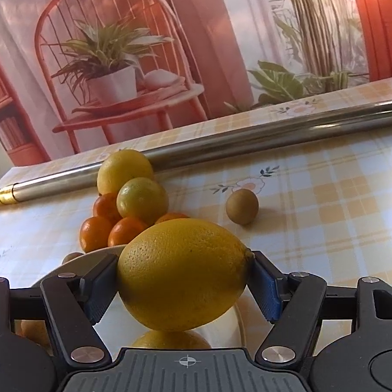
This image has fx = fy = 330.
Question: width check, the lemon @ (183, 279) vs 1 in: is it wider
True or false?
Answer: true

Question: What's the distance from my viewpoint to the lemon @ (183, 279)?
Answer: ~11.4 cm

